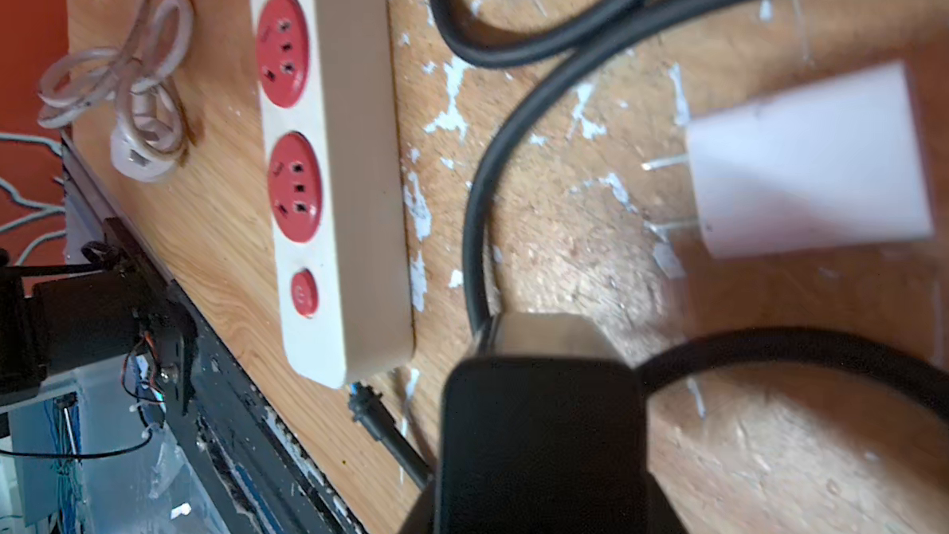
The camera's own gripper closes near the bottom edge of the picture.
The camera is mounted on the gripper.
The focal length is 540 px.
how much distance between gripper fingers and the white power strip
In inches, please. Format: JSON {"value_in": 5.6}
